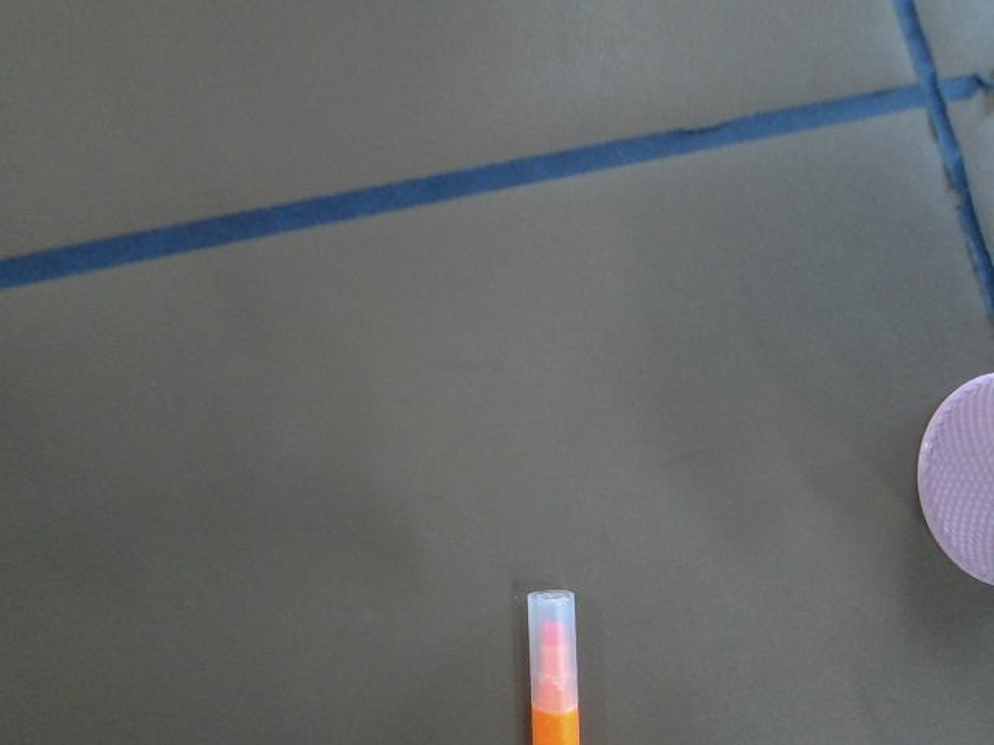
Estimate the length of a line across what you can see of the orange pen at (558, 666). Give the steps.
Actual span ≈ 1.5 cm
Edges: (530, 668), (576, 666)
Span in the image = √((576 − 530)² + (668 − 666)²) = 46 px
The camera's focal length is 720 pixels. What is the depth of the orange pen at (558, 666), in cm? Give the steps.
Depth = focal length × actual span ÷ span in the image = 720 × 1.5 ÷ 46 = 23.5 cm
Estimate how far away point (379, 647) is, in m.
0.225
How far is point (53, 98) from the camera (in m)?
0.218
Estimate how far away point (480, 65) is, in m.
0.236
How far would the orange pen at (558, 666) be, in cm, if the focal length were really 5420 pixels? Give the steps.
Depth = focal length × actual span ÷ span in the image = 5420 × 1.5 ÷ 46 = 176.7 cm
